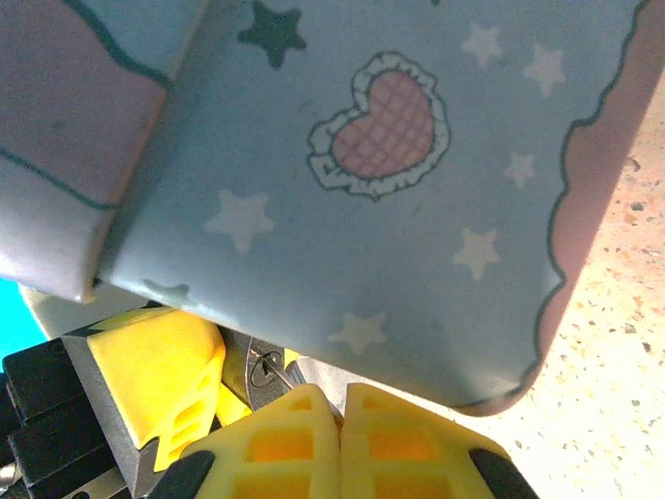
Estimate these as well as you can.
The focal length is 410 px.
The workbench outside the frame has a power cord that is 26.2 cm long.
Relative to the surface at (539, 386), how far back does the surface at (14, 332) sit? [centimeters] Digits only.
49.6
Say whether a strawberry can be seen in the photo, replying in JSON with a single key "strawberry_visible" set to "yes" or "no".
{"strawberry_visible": "no"}
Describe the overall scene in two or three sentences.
A pale blue item decorated with stars and a frilly heart fills much of the view, resting above a speckled, light-coloured surface. Yellow gripper fingers with dark parts reach in from the bottom edge. At the lower left there is a yellow and black object, with a patch of bright turquoise beside it.
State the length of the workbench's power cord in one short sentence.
The power cord is 26.2 cm long.
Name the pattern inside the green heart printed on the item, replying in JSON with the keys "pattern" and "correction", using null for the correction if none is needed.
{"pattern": "criss-cross checks", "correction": "The heart is pink, not green."}
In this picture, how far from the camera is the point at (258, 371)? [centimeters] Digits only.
11.8
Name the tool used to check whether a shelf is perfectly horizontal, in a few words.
A spirit level
